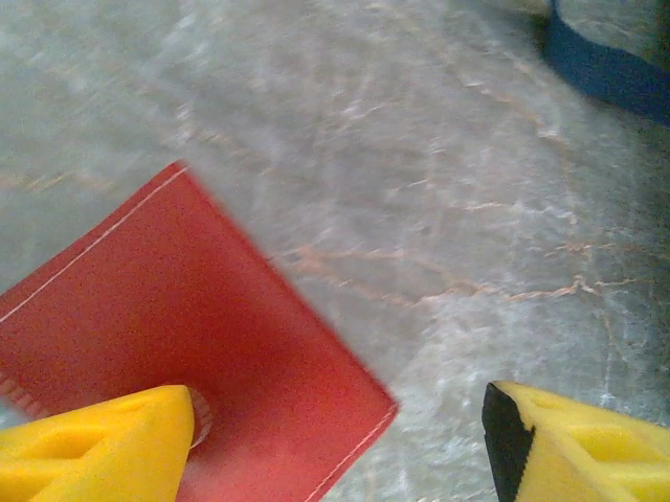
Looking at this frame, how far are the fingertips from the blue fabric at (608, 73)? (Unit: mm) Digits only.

192

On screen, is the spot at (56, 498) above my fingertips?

no

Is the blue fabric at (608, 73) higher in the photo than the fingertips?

yes

